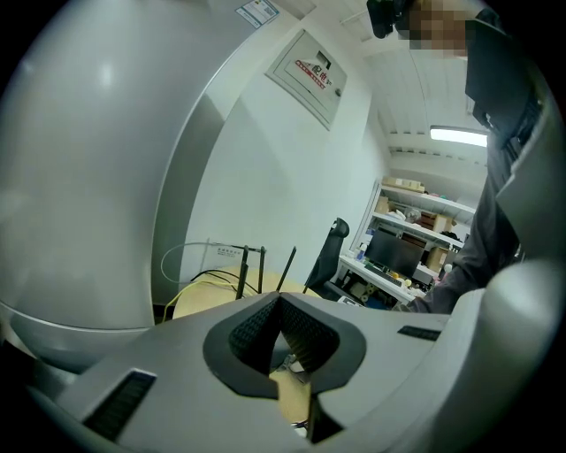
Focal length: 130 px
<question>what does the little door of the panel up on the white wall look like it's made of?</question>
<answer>probably painted metal</answer>
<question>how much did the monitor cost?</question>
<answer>can't tell from the photo</answer>
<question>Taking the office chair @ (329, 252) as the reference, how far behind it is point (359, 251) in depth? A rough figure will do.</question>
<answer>30 cm</answer>
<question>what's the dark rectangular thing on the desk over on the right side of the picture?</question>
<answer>it's a black computer monitor.</answer>
